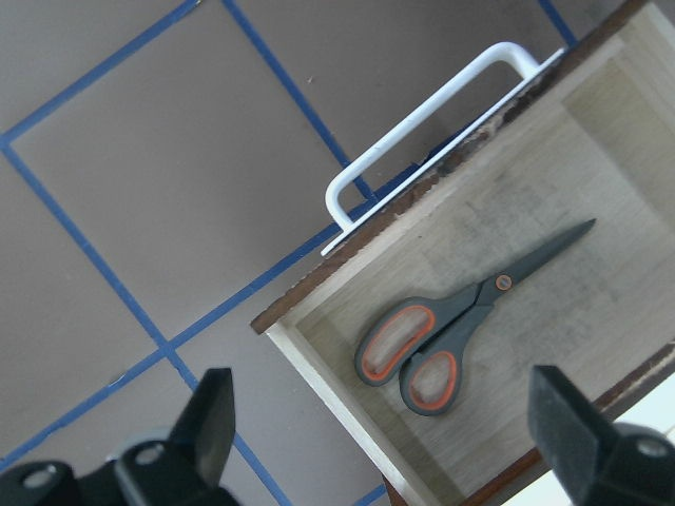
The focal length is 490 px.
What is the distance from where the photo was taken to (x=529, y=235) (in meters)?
0.352

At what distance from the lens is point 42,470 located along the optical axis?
9.2 centimetres

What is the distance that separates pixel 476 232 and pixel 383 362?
0.113 m

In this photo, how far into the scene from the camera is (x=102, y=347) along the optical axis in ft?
1.499

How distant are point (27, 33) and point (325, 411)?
1.432 ft

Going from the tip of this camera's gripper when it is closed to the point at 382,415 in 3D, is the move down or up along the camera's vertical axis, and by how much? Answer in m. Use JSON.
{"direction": "down", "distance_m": 0.078}

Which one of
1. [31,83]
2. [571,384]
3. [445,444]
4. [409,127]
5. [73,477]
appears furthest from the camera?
[31,83]

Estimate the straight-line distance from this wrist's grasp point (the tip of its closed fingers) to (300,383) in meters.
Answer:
0.330

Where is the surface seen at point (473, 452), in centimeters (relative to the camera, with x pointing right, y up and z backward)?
(9.1, -14.4, -35.2)

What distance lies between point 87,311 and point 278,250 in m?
0.185

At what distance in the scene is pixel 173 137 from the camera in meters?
0.447

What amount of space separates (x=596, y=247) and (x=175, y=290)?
14.00 inches

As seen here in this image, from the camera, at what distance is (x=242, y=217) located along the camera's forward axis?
456 millimetres

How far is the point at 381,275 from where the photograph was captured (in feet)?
1.148

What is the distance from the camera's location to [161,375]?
1.518 ft

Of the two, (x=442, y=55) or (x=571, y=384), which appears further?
(x=442, y=55)

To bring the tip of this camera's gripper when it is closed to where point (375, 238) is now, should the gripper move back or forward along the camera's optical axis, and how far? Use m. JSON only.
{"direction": "forward", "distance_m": 0.126}

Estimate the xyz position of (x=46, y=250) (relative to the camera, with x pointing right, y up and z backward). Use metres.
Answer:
(-0.272, 0.001, -0.447)

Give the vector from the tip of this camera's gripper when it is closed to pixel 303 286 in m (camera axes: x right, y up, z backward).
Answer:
(-0.036, 0.019, -0.124)

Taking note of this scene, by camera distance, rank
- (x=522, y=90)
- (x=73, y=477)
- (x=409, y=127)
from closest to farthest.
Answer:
(x=73, y=477), (x=522, y=90), (x=409, y=127)

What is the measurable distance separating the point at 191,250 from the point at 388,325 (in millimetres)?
212

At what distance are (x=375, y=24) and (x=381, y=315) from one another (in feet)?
0.896

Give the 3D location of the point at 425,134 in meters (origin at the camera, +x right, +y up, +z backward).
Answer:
(0.074, 0.110, -0.463)

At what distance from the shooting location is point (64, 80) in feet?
1.433

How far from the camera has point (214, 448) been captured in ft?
0.405

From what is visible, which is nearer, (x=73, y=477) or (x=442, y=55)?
(x=73, y=477)

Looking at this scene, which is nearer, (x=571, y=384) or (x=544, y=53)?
(x=571, y=384)
